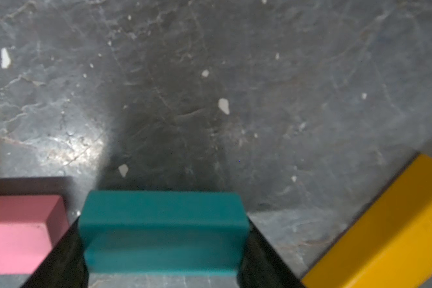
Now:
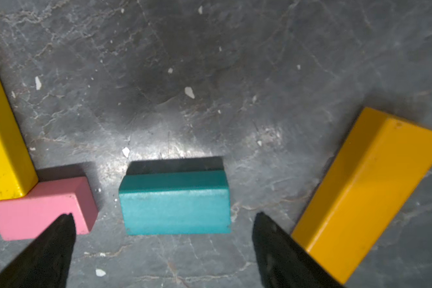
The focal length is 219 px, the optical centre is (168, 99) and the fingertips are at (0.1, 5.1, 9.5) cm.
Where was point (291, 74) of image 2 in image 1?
[353, 103]
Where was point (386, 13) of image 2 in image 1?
out of view
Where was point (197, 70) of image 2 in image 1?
[241, 79]
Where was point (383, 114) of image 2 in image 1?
out of view
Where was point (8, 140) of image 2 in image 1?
out of view
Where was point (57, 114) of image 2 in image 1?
[31, 108]
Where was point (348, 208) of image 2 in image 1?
[384, 267]
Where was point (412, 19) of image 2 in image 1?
out of view
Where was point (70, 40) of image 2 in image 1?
[66, 3]
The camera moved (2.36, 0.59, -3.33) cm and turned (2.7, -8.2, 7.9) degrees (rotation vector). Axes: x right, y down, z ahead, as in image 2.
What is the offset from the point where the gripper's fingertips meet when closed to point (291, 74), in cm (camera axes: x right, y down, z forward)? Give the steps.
In image 1: (353, 103)
Lens distortion: small
Without the rotation = (353, 103) rotated by (-2.7, 8.2, -7.9) degrees = (414, 83)
Shift in x = 414 − 291 = 123 px
Pixels from centre = 414 − 168 = 246 px
Depth = (focal length × move right − pixels from centre × move ahead) / shift = (219 × 2.36 − 246 × (-3.33)) / 123 = (516.84 − (-819.18)) / 123 = 1336.02 / 123 = 10.9 cm
Right of the camera = (x − centre x) × depth / focal length = (291 − 168) × 10.9 / 219 = 6.1 cm
Down from the camera = (y − centre y) × depth / focal length = (74 − 99) × 10.9 / 219 = -1.2 cm
From the fingertips = (right, down, depth) − fingertips = (6.1, -1.2, 10.9) − (0.1, 5.1, 9.5) = (6.0, -6.3, 1.4) cm
Would the fingertips close on that exact spot? no
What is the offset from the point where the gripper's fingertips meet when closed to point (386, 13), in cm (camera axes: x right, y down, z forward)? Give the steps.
In image 1: out of view, so can't triangulate
Estimated depth ≈ 9.8 cm
Right of the camera ≈ 9.7 cm
Down from the camera ≈ -3.6 cm
From the fingertips = (right, down, depth) − fingertips = (9.7, -3.6, 9.8) − (0.1, 5.1, 9.5) = (9.6, -8.7, 0.3) cm
Would the fingertips close on that exact spot? no
